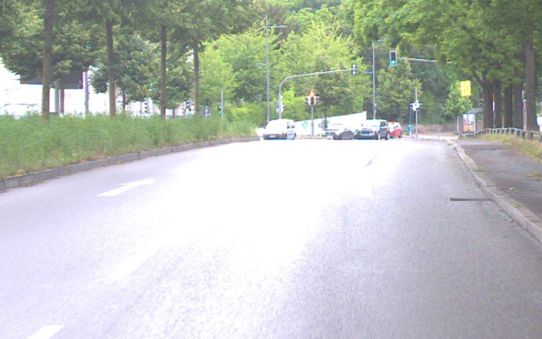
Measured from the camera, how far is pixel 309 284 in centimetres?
1489

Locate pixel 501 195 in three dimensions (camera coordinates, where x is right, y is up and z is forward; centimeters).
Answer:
(298, -33, 2609)

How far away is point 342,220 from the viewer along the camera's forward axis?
69.3ft

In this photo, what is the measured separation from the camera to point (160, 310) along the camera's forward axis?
1306 cm

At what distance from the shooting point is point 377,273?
613 inches

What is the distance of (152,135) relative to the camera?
42792 mm

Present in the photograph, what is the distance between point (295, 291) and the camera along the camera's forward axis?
14405 mm

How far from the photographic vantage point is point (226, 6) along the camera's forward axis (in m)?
55.0

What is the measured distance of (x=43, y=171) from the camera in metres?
29.9

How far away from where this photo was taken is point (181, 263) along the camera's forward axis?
1626 centimetres
